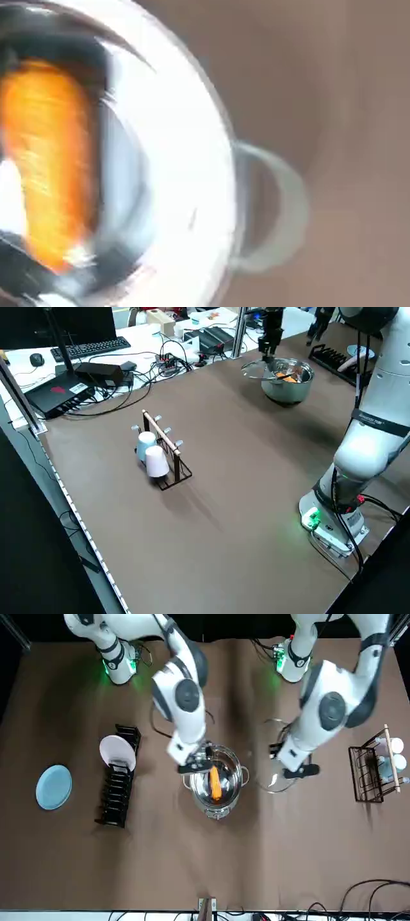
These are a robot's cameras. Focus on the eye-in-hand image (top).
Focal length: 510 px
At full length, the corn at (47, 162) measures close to 15 cm.
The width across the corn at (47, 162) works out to 5 cm.
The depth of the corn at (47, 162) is 32 cm.
